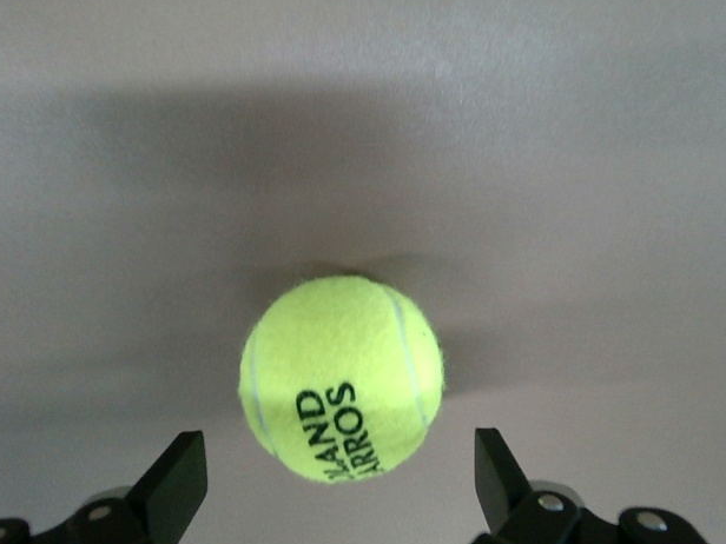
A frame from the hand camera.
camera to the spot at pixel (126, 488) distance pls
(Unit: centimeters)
20.7
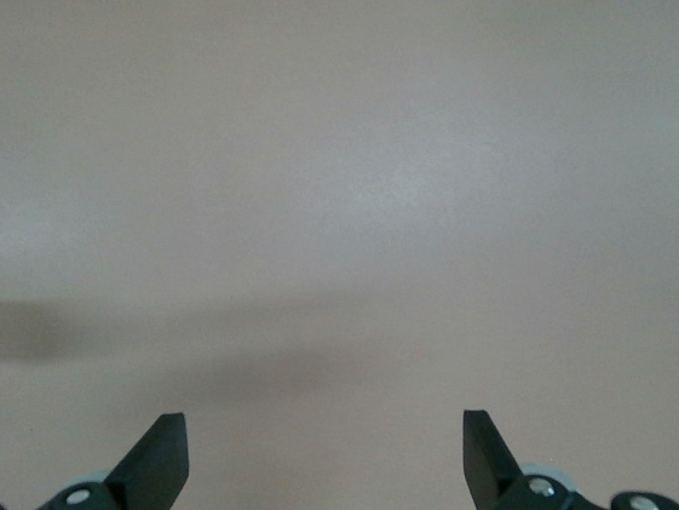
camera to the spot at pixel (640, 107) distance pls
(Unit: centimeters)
58.9
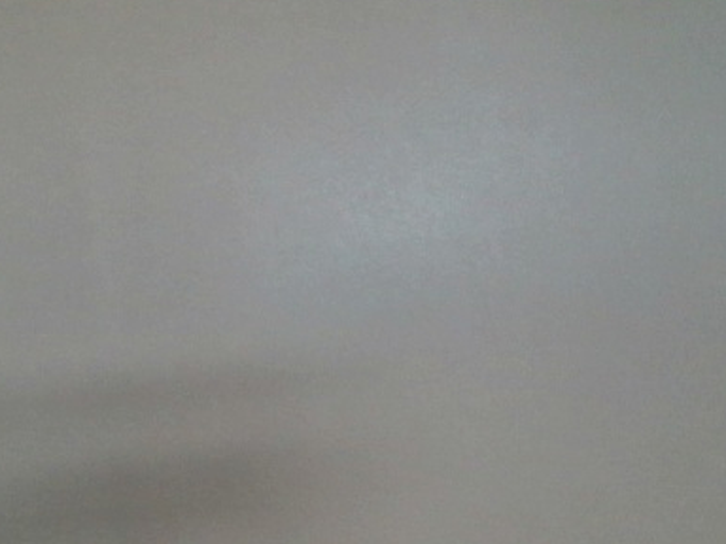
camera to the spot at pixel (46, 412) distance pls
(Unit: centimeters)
57.3
